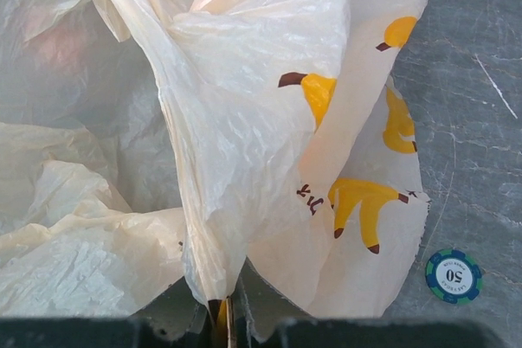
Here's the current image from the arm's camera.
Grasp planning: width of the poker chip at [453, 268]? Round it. 4 cm
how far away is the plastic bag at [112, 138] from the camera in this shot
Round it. 31 cm
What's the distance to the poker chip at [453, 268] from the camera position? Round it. 28 cm
